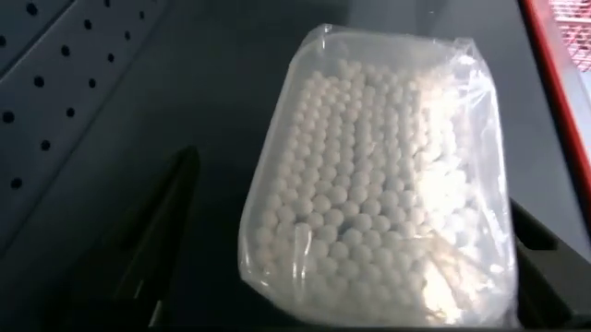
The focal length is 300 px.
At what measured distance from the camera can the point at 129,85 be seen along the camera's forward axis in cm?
21.0

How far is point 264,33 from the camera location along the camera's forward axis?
0.733 ft

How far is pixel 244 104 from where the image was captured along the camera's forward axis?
0.643 ft

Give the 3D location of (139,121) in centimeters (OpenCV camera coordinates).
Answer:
(-10.0, -3.3, 19.7)

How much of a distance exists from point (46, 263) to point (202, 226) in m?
0.08

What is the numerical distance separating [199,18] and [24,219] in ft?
0.59

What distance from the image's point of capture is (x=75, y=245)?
163 mm

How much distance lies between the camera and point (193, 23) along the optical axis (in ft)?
0.79

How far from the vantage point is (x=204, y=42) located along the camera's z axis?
22.7 centimetres

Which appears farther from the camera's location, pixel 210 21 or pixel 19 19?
pixel 210 21

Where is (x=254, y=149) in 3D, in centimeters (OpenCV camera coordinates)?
(-2.4, -1.3, 18.2)

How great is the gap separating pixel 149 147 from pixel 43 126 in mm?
52

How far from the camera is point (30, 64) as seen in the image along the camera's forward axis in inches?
6.00

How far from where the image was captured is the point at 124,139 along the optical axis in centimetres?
19.1

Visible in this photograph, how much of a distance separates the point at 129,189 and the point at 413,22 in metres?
0.22

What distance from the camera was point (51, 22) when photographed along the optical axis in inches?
6.23

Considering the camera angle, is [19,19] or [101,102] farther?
[101,102]

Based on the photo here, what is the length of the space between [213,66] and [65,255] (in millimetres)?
145

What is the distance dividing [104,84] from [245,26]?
0.11 metres

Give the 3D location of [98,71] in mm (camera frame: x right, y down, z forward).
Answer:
(-123, -63, 189)

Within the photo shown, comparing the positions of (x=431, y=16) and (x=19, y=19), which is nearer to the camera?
(x=19, y=19)
